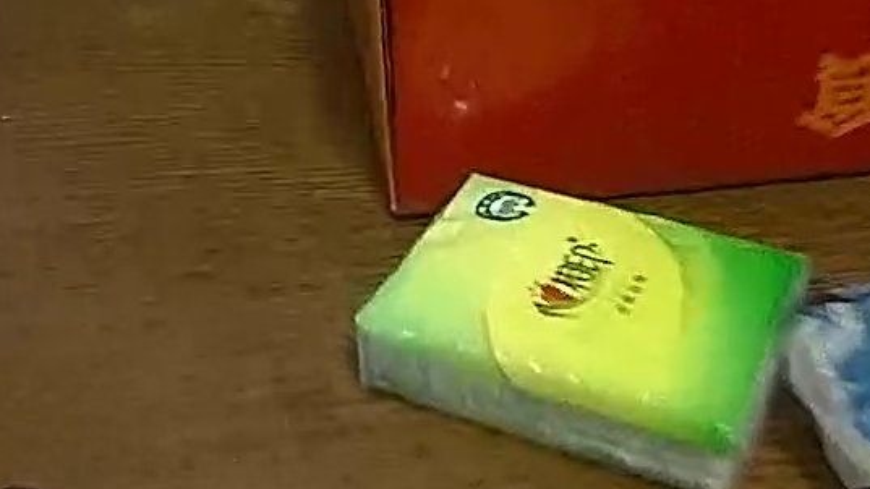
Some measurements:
Query: From end to end, how long is the green tissue pack (centimetres)? No need to be exact. Tell me briefly.
Result: I'd put the green tissue pack at 7 centimeters.
Query: How far is the green tissue pack from where the picture was taken (centimetres)? No need to be exact. Tell me briefly.
Result: Looks like 19 centimeters.
